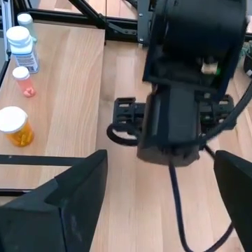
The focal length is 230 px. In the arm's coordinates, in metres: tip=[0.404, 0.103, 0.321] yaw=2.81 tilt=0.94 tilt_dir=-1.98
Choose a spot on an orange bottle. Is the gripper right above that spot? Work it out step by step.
Orange bottle: pixel (13, 126)
Where the gripper would land: (124, 237)
Gap right in the image: about -0.180 m
Gap up in the image: about 0.135 m
Image right, in the arm's axes = (cos(yaw), sin(yaw)) = (cos(2.81), sin(2.81)) = (-0.946, 0.326)
Image up, in the arm's axes = (-sin(yaw), cos(yaw)) = (-0.326, -0.946)
Move = gap right * image right + gap up * image up = -0.180 * (-0.946, 0.326) + 0.135 * (-0.326, -0.946) = (0.126, -0.186) m
New position = tip + move = (0.404, 0.103) + (0.126, -0.186) = (0.530, -0.083) m
Length of the move = sqrt(0.126^2 + (-0.186)^2) = 0.225 m
Lined up (within 0.02 m)? 0.225 >= 0.02, so no
